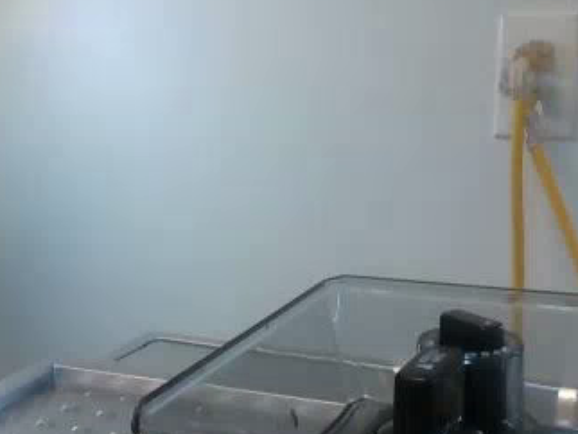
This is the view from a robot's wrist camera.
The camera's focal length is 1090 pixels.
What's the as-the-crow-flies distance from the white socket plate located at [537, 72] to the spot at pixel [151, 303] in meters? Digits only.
0.53
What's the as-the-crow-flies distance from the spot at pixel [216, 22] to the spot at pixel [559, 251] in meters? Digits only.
0.46
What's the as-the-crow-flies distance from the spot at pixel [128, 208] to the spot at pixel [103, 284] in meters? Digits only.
0.11
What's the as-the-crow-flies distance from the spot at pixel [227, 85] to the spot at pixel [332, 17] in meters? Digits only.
0.15
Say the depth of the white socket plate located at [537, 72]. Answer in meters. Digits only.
1.14
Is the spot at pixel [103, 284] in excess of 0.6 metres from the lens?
yes
